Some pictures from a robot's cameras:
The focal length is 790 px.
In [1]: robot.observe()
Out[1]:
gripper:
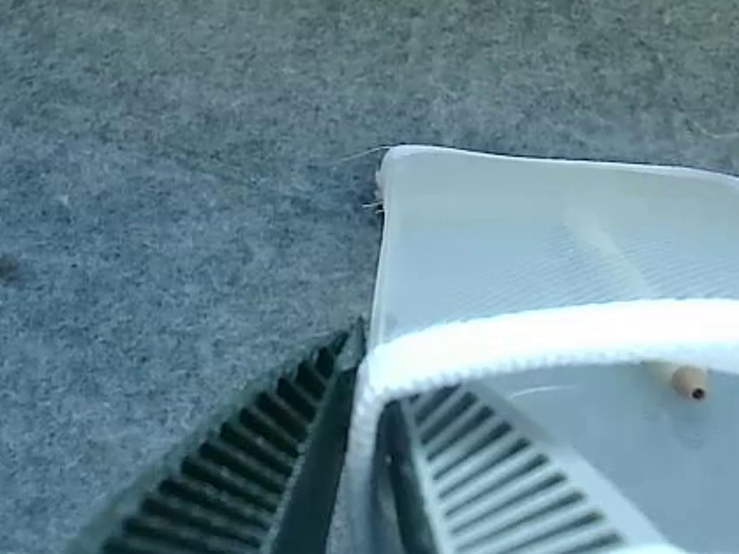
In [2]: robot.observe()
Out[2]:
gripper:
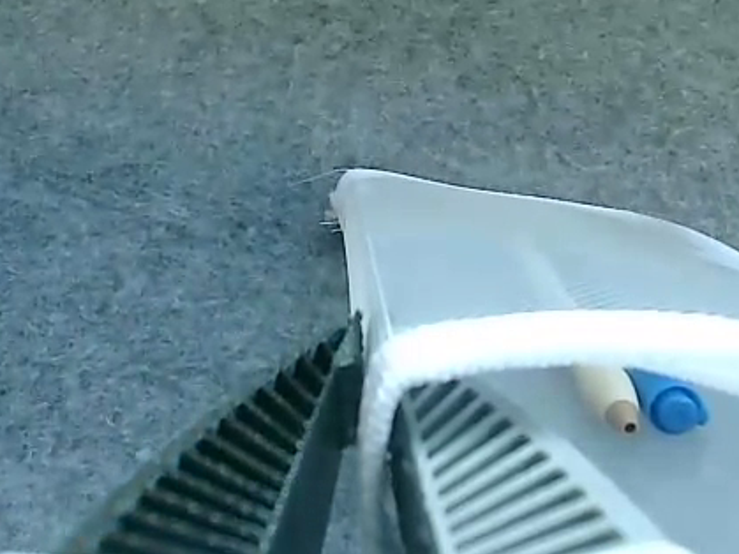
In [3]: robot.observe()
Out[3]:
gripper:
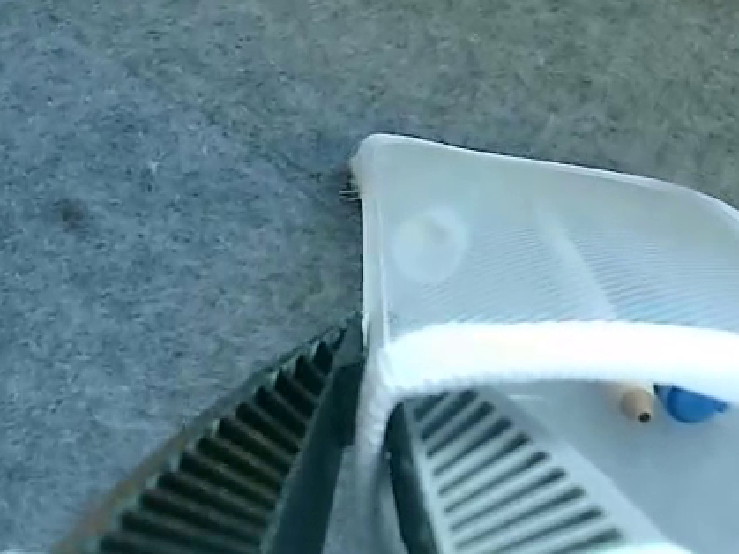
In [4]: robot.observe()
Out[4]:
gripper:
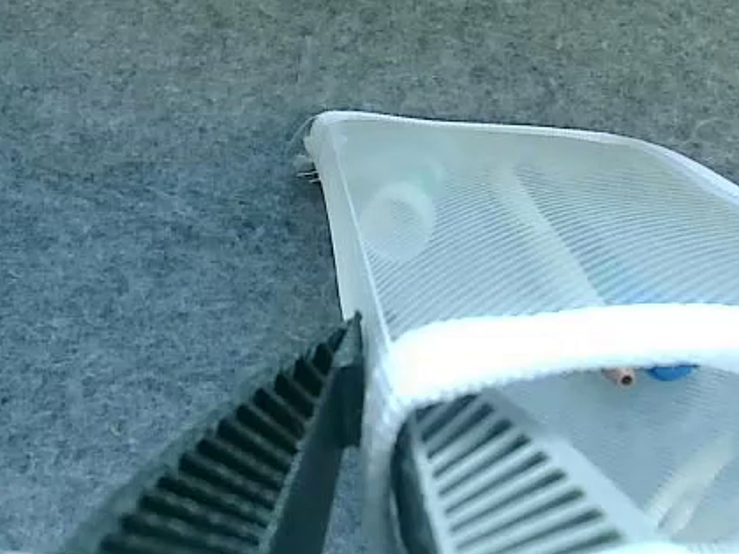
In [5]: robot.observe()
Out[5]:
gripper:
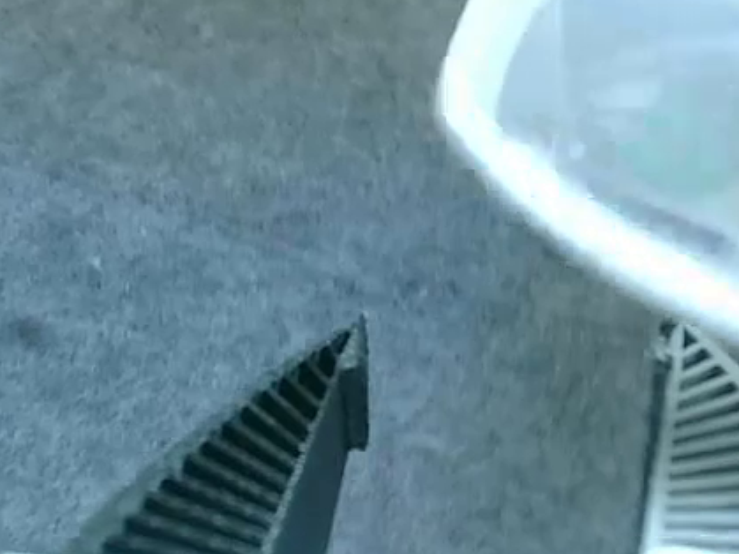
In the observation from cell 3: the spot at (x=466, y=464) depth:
103 mm
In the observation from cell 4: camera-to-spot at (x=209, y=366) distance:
266 mm
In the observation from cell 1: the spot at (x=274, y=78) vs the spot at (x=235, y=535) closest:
the spot at (x=235, y=535)
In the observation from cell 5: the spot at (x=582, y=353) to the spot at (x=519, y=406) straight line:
29 mm
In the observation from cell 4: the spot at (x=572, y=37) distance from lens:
324 mm
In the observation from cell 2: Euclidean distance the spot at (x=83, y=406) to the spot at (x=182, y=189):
85 mm
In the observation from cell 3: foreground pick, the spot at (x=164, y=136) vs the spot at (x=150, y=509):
the spot at (x=150, y=509)
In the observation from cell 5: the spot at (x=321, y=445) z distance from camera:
114 mm
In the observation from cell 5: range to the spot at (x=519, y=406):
262 mm
